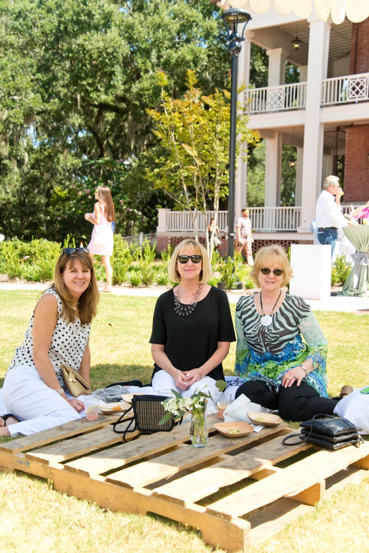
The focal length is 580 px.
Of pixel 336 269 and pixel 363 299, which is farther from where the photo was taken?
pixel 336 269

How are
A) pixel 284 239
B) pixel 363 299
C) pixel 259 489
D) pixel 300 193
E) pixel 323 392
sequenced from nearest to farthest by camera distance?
pixel 259 489, pixel 323 392, pixel 363 299, pixel 284 239, pixel 300 193

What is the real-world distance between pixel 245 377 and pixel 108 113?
2424 cm

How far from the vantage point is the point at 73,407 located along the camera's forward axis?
3951 mm

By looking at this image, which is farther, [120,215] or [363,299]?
[120,215]

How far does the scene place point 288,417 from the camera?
159 inches

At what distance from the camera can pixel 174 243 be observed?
73.8 ft

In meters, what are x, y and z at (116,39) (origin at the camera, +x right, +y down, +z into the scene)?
(-2.77, -9.72, 23.98)

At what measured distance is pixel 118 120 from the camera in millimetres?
27297

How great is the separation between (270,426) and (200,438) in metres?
0.61

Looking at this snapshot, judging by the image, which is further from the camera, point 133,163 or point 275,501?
point 133,163

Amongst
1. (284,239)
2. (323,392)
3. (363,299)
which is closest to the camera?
(323,392)

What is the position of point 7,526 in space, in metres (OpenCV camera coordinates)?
(-0.78, 1.11, 2.58)

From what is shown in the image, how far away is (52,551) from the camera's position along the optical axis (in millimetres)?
2383

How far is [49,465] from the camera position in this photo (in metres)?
2.94

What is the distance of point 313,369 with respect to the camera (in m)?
4.20

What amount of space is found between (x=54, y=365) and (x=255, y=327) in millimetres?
1487

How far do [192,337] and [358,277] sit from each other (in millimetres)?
7549

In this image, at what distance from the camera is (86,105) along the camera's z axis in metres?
26.5

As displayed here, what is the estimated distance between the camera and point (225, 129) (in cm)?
1808

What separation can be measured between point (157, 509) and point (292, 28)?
827 inches

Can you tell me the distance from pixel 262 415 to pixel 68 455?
1.25m

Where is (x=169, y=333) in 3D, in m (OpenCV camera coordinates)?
(-0.11, 0.43, 4.40)
